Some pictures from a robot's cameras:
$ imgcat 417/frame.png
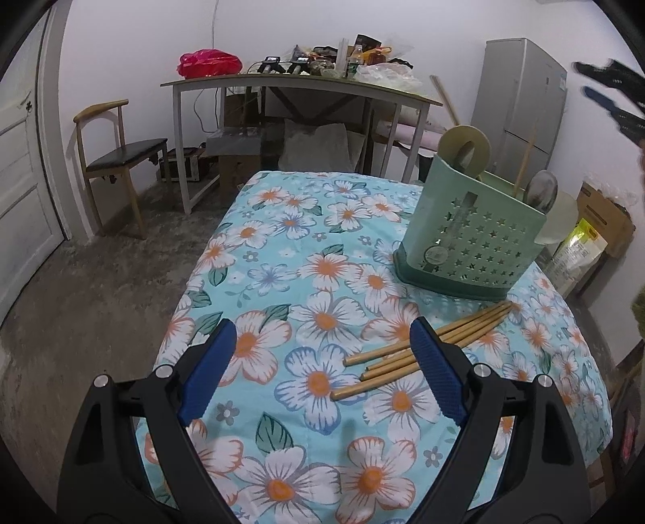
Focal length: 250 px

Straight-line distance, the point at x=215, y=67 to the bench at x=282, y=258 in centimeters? 101 centimeters
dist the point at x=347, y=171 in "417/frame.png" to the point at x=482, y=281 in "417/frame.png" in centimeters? 140 centimeters
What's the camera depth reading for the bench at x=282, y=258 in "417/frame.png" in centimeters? 28 centimeters
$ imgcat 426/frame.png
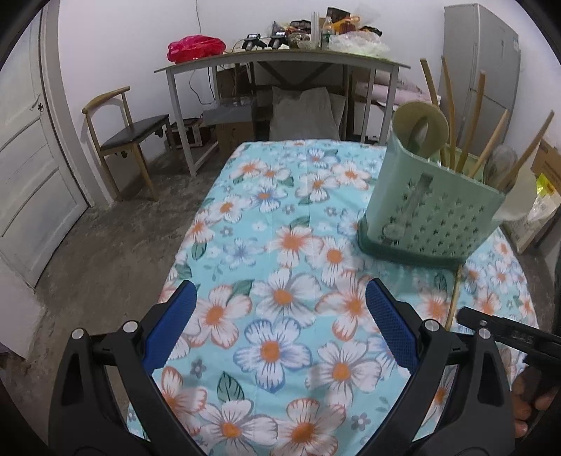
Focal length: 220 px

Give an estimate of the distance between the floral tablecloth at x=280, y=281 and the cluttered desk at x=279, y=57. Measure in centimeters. 92 centimeters
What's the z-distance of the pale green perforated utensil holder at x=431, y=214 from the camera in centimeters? 18 centimeters
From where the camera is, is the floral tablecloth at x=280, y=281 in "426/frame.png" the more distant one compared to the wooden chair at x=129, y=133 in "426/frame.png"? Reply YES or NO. NO
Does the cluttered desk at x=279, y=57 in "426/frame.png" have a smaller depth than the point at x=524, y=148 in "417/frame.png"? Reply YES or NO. YES
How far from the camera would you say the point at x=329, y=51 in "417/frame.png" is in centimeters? 147 centimeters
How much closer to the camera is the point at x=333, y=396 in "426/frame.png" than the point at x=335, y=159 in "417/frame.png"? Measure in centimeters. 132 centimeters
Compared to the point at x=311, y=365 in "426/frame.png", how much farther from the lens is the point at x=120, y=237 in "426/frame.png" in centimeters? 76 centimeters
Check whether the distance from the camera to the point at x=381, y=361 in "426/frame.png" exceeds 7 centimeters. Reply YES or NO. YES
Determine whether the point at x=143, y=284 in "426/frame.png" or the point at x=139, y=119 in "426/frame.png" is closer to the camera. the point at x=143, y=284 in "426/frame.png"
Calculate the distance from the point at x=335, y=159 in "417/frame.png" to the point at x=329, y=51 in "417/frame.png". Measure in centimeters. 103 centimeters
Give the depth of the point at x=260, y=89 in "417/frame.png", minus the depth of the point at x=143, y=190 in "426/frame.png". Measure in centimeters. 42 centimeters
